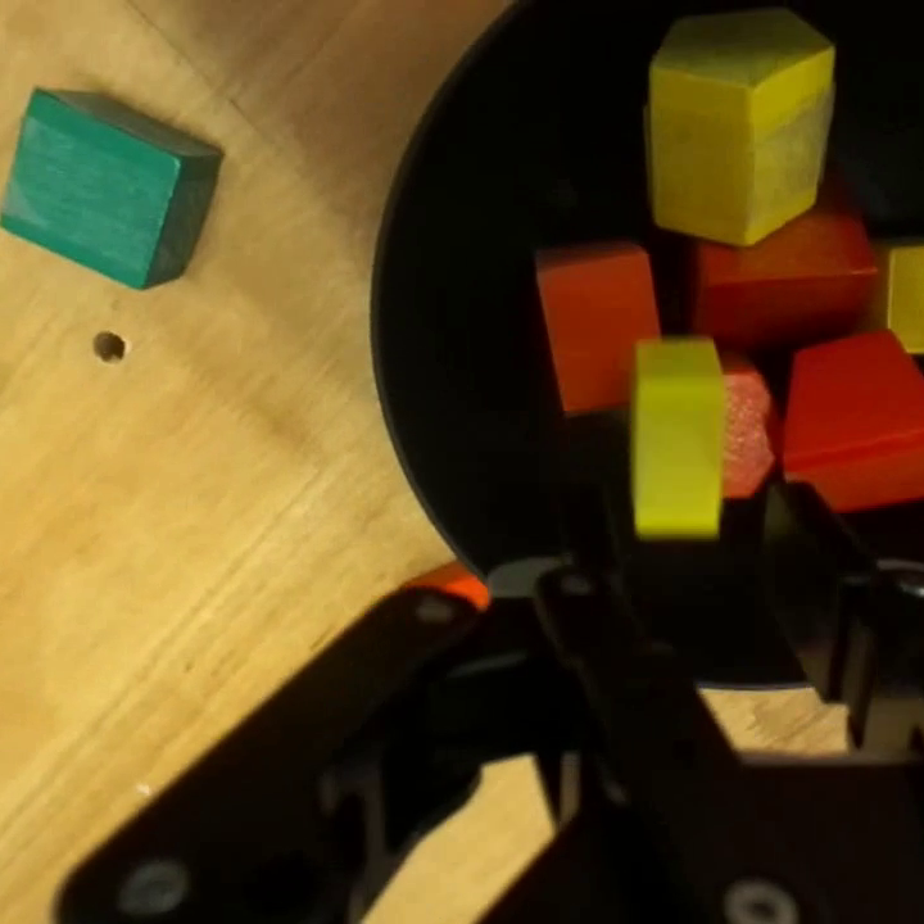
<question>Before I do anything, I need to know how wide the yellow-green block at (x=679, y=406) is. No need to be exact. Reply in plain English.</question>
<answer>To grasp the yellow-green block at (x=679, y=406), the gripper must open about 2 centimeters.</answer>
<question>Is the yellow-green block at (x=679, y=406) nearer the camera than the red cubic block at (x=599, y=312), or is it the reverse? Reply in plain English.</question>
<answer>Of the yellow-green block at (x=679, y=406) and the red cubic block at (x=599, y=312), nearest the camera position is the yellow-green block.</answer>
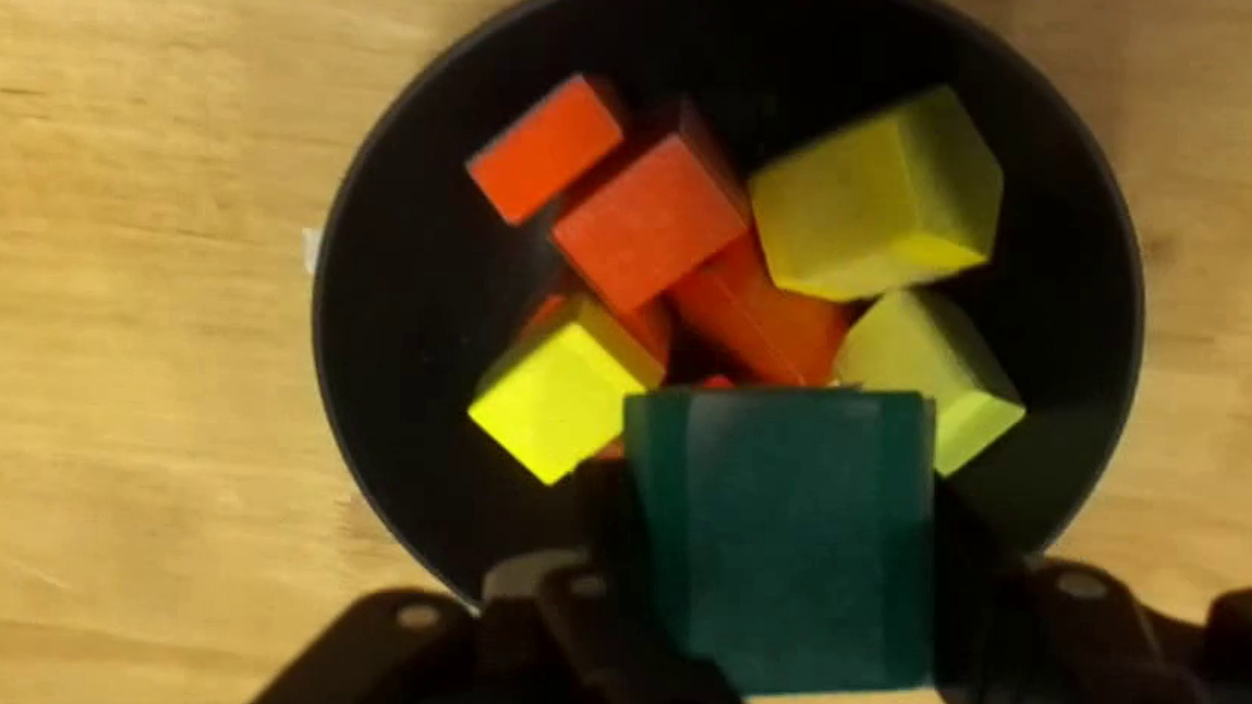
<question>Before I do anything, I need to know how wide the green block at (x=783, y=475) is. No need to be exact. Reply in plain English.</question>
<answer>To grasp the green block at (x=783, y=475), the gripper must open about 4 centimeters.</answer>
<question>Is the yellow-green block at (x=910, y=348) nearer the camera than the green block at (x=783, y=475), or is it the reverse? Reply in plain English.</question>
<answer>Of the yellow-green block at (x=910, y=348) and the green block at (x=783, y=475), nearest the camera position is the green block.</answer>
